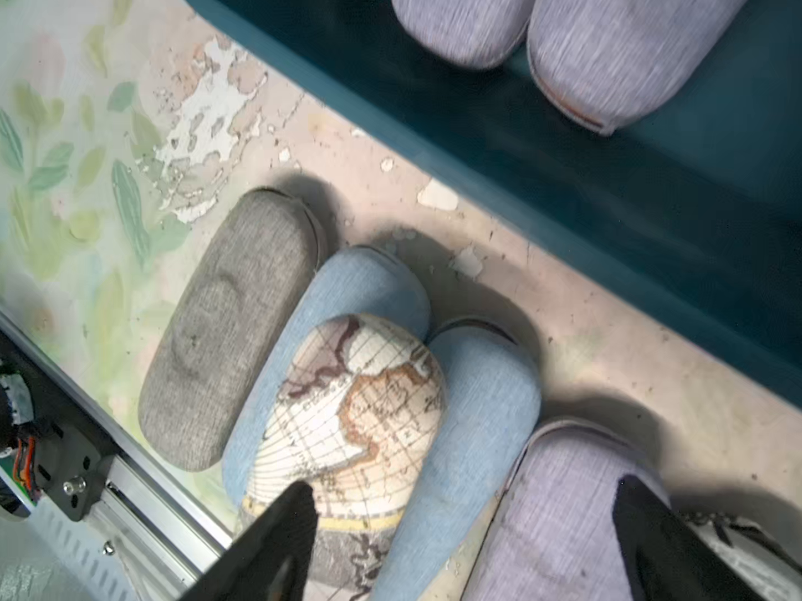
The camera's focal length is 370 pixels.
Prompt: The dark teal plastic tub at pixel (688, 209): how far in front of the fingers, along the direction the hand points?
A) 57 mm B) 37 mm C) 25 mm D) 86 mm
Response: D

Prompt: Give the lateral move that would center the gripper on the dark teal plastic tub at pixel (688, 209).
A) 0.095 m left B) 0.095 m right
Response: B

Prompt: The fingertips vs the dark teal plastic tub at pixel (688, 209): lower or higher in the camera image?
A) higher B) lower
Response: B

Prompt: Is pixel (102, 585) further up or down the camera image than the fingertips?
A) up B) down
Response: B

